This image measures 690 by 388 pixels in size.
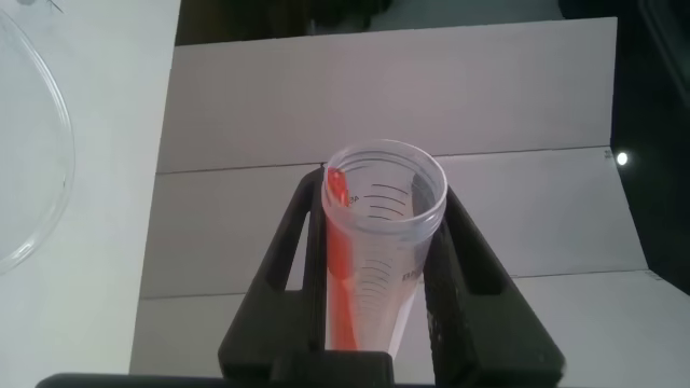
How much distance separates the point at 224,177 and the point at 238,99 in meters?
0.253

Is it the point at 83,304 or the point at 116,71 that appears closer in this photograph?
the point at 83,304

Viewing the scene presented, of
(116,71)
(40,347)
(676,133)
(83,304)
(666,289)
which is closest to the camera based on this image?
(40,347)

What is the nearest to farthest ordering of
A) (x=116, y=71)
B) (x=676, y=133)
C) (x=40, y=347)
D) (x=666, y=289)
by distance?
(x=40, y=347) < (x=116, y=71) < (x=666, y=289) < (x=676, y=133)

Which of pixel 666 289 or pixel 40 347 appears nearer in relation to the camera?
pixel 40 347

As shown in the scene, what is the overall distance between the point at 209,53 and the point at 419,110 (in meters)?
0.699

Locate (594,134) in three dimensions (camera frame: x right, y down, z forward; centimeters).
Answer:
(86.3, -21.7, 118.6)

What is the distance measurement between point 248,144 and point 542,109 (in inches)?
38.37

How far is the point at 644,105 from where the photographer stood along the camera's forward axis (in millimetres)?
2487

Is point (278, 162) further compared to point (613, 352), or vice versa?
point (278, 162)

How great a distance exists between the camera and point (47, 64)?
0.226 metres

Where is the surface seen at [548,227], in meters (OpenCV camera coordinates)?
(0.658, 0.097, 1.113)

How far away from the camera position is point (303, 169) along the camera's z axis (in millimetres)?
1129

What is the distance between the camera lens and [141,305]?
986 millimetres

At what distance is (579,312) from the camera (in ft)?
3.044

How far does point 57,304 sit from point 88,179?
0.289 feet

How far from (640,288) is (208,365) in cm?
120.3

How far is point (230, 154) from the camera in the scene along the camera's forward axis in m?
1.132

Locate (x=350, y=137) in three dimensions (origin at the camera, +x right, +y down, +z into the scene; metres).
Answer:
(0.027, -0.195, 1.135)

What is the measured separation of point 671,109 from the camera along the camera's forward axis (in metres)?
2.299

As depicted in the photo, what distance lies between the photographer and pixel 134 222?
302 millimetres

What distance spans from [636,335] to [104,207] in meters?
1.132

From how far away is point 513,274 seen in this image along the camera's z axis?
1.065 metres
